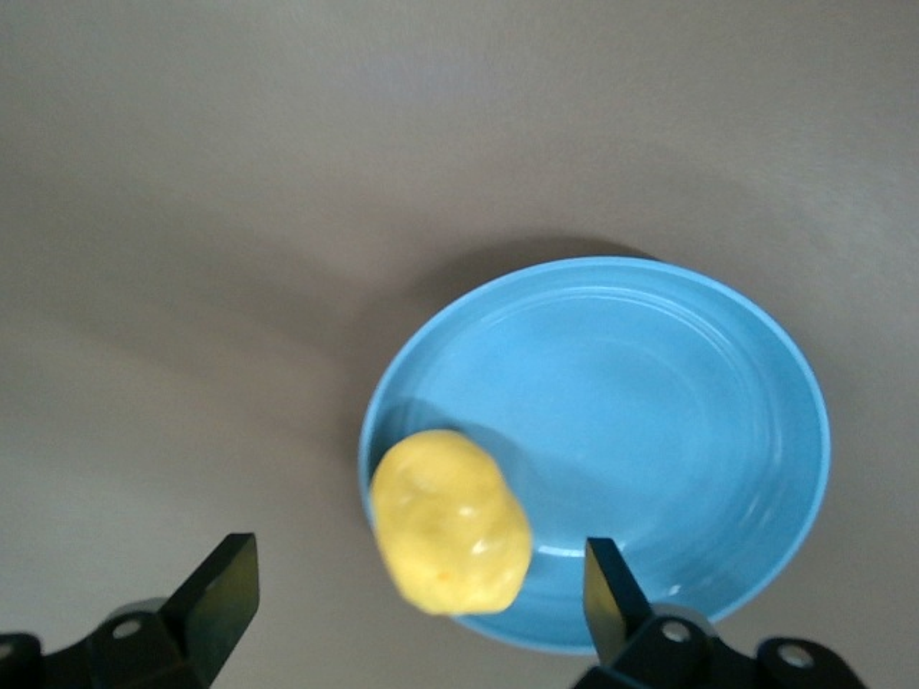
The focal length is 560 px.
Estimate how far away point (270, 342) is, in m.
0.256
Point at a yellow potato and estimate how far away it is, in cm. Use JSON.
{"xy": [450, 520], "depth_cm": 21.7}
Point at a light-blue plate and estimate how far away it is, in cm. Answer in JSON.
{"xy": [646, 416], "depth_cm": 24.8}
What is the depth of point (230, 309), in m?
0.251
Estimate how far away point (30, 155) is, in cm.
23.3
